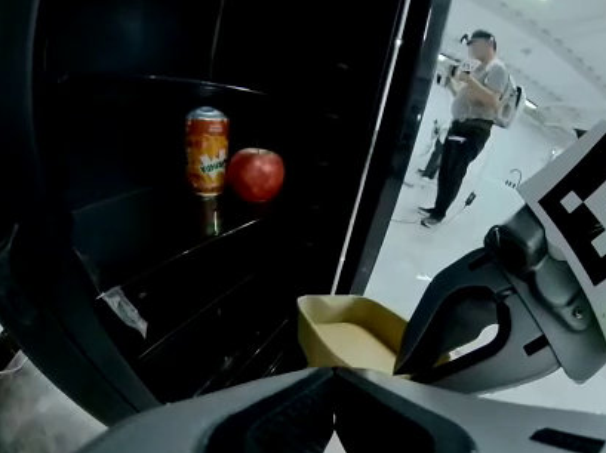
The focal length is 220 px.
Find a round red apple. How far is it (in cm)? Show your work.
Pixel: (257, 172)
Edges: (255, 148), (255, 202)
Span in the image = 202 - 148 = 54 px
Physical span ≈ 7.1 cm
Distance from the camera = focal length · physical span / span in the image = 220 · 7.1 / 54 = 28.9 cm
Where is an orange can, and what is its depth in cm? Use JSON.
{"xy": [206, 125], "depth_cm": 23.3}
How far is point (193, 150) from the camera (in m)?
0.244
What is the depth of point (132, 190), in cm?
26.4
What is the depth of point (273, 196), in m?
0.304
